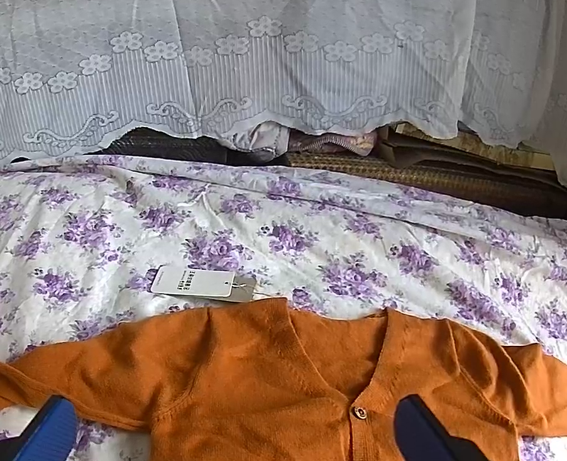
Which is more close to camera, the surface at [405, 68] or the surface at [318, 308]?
The surface at [318, 308].

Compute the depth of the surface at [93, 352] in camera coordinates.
Roughly 29.1 cm.

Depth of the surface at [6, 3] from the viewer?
Roughly 42.8 cm.

